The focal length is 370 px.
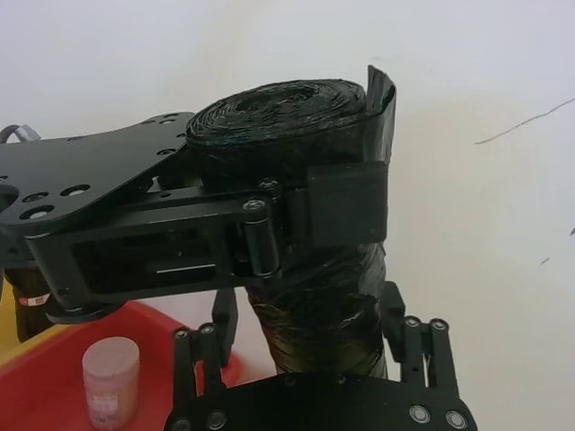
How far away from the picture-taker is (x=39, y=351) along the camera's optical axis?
0.360m

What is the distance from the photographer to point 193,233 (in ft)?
0.262

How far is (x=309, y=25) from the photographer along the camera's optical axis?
27.2 cm

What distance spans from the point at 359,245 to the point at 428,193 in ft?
0.595

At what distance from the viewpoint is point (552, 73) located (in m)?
0.219

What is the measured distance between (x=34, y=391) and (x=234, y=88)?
353 mm

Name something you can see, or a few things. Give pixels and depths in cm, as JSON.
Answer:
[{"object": "garbage bag", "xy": [310, 299], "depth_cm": 12.1}]

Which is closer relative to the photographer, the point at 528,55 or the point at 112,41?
the point at 528,55

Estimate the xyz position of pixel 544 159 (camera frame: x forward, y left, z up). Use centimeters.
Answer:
(23.4, -16.7, 3.6)

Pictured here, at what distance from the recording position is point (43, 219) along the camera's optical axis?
69 mm

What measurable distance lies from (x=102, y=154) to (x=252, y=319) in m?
0.309

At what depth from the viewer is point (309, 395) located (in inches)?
4.16

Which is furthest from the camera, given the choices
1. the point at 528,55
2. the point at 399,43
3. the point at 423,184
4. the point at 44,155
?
the point at 423,184

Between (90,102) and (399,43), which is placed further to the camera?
(90,102)

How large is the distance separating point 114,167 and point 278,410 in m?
0.079

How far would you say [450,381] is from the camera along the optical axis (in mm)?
122

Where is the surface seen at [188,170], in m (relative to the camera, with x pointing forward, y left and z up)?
(0.101, 0.027, 0.012)

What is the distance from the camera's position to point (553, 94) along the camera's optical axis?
0.729ft
